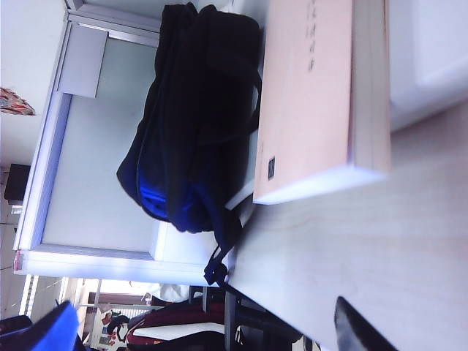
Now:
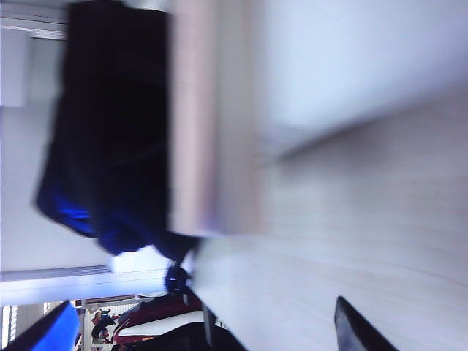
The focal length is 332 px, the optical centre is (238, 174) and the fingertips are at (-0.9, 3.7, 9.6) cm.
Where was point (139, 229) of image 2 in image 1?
[209, 207]
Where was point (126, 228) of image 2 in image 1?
[200, 203]
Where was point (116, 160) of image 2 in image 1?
[201, 140]
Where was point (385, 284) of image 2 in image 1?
out of view
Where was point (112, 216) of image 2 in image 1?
[193, 188]
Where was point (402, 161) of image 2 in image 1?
out of view
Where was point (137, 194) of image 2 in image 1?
[212, 174]
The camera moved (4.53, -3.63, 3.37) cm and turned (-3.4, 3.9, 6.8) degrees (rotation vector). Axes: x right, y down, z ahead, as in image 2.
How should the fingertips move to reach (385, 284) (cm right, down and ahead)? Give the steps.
In image 1: out of view, so can't triangulate
Depth by eye: about 14.1 cm
Right of the camera = (x - centre x) * depth / focal length = (385 - 238) * 14.1 / 332 = 6.2 cm
Down from the camera = (y - centre y) * depth / focal length = (284 - 174) * 14.1 / 332 = 4.7 cm
From the fingertips = (right, down, depth) - fingertips = (6.2, 4.7, 14.1) - (-0.9, 3.7, 9.6) = (7.1, 1.0, 4.5) cm
Is that point where the fingertips would close? no
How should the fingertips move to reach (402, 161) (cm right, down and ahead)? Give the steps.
In image 1: out of view, so can't triangulate
Depth by eye: about 13.1 cm
Right of the camera = (x - centre x) * depth / focal length = (402 - 238) * 13.1 / 332 = 6.5 cm
Down from the camera = (y - centre y) * depth / focal length = (161 - 174) * 13.1 / 332 = -0.5 cm
From the fingertips = (right, down, depth) - fingertips = (6.5, -0.5, 13.1) - (-0.9, 3.7, 9.6) = (7.4, -4.2, 3.5) cm
Is that point where the fingertips would close? no
